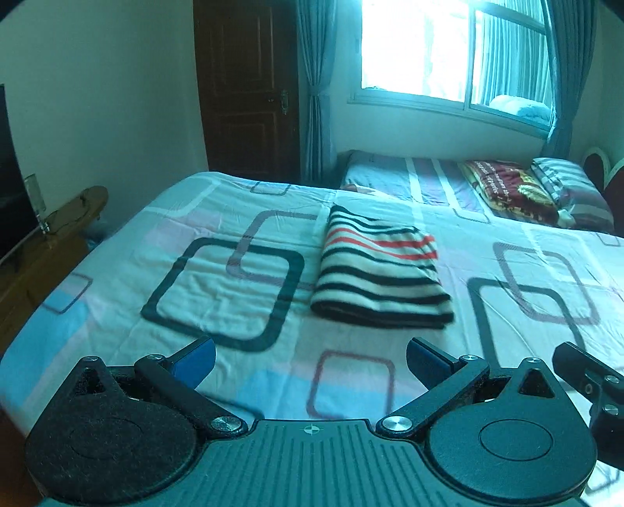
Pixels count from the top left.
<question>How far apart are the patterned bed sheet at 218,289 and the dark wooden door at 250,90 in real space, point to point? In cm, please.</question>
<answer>205.0 centimeters</answer>
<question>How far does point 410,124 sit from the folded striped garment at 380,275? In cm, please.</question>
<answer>185.9 centimeters</answer>
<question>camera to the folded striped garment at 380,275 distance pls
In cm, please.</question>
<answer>46.8 centimeters</answer>
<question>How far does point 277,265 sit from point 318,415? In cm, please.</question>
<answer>30.5 centimeters</answer>
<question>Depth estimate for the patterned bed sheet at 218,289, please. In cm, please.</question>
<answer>50.6 centimeters</answer>
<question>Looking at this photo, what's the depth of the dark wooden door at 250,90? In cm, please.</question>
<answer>192.2 centimeters</answer>
